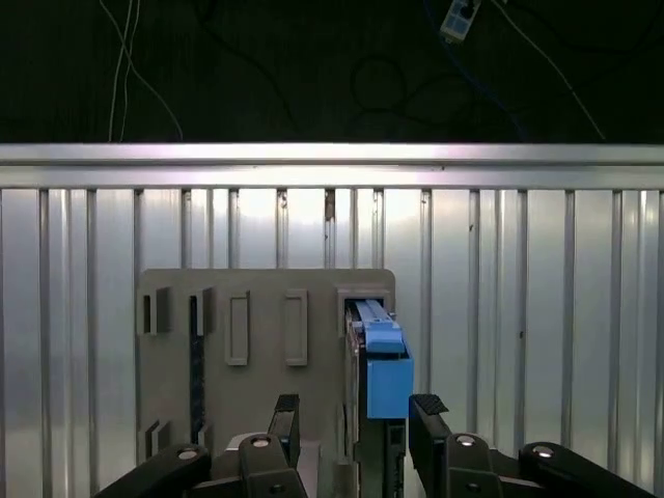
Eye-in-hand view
### At what distance from the camera does the disk at 386,367 appear? A rough figure will do.
Depth: 18 centimeters.

### Distance between the disk at 386,367 and pixel 184,85 please
A rough figure will do.
119 centimeters or so.

### How far does pixel 321,434 lie from the point of view of this shot? A rough figure will do.
Close to 33 centimeters.

### Could you tell me how far apart pixel 562,37 and pixel 582,255 really are? A rough figure will do.
I get 109 centimeters.

### Where along the depth axis is pixel 95,327, counting from the camera? A rough figure will do.
Roughly 34 centimeters.

